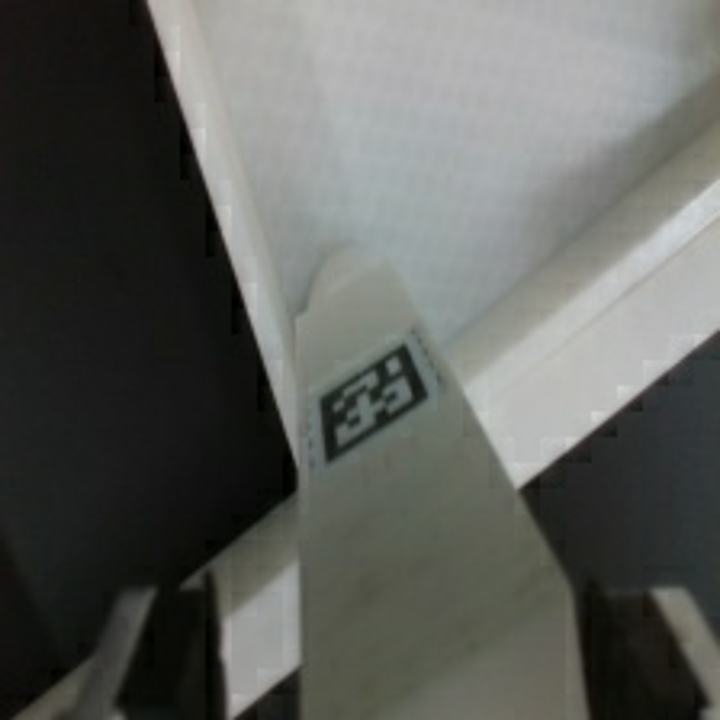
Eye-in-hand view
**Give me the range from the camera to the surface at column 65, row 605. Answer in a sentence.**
It's roughly 18.9 centimetres from the lens.

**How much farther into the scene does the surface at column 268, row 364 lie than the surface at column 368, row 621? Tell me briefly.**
About 8.8 centimetres.

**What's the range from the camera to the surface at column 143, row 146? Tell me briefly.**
16.5 centimetres.

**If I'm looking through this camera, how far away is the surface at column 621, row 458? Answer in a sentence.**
The depth is 20.3 centimetres.

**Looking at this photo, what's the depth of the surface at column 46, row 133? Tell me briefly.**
About 16.1 centimetres.

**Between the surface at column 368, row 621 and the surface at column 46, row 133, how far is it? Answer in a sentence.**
It comes to 15.2 centimetres.

